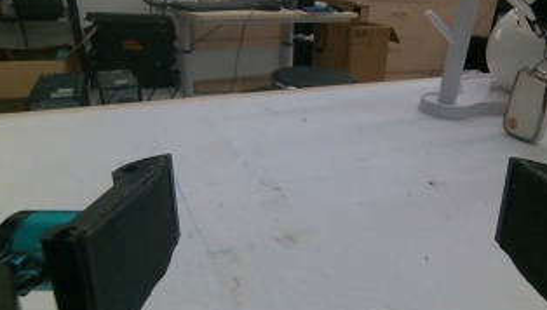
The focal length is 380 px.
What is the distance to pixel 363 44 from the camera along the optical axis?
207.3cm

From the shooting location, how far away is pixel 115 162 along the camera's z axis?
29.6cm

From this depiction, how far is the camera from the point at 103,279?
6.3cm

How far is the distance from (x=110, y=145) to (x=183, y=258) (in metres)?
0.166

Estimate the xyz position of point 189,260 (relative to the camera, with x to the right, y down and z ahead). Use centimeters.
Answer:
(-4.3, 5.4, 19.7)

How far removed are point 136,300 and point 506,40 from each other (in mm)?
496

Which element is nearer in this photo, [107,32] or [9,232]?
[9,232]

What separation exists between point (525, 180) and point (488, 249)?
0.491ft

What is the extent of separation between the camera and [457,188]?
0.269 m

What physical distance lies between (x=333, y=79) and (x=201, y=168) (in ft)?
2.950

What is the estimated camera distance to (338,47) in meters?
2.097

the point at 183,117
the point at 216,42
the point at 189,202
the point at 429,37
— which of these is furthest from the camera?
the point at 429,37

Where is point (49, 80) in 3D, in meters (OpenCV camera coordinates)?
(-0.871, -0.290, 1.533)

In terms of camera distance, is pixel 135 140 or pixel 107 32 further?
pixel 107 32

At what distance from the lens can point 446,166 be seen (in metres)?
0.303

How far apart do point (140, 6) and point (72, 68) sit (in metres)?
0.894

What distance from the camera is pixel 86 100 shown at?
4.728 feet

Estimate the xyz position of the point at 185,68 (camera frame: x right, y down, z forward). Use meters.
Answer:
(-0.413, -0.409, 1.825)

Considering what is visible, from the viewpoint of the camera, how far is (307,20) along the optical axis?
1603mm

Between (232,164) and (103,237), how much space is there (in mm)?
235

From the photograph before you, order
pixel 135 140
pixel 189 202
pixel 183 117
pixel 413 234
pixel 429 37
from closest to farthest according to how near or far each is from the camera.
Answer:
pixel 413 234
pixel 189 202
pixel 135 140
pixel 183 117
pixel 429 37

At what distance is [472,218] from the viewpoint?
0.235 metres

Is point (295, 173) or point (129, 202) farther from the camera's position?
point (295, 173)
